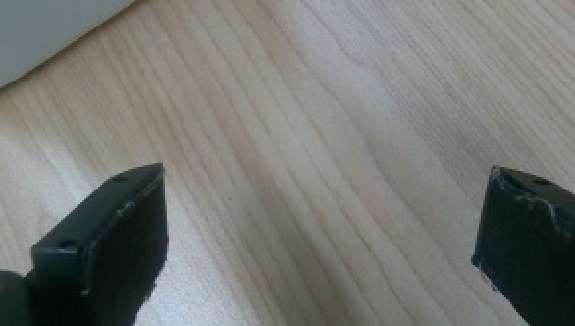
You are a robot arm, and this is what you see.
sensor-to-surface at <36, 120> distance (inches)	6.4
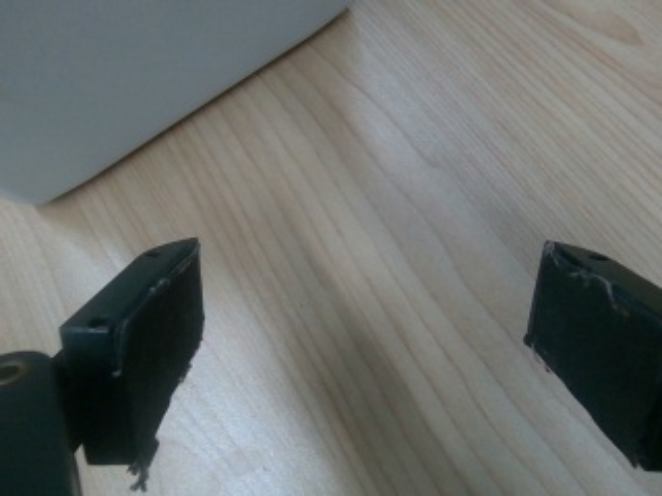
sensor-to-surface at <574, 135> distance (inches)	6.5
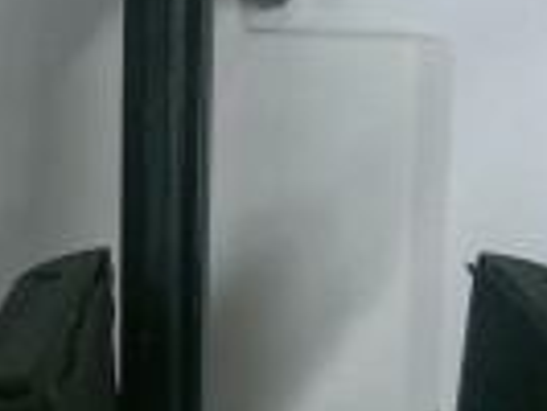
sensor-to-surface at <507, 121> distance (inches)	6.6
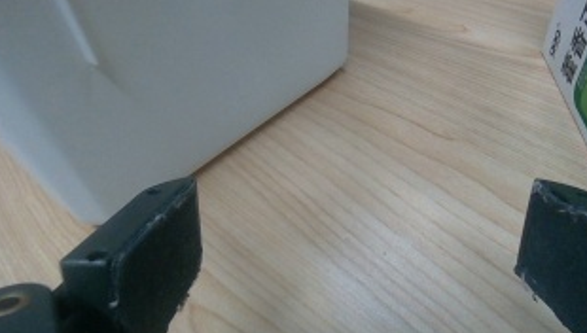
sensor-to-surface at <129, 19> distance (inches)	5.1
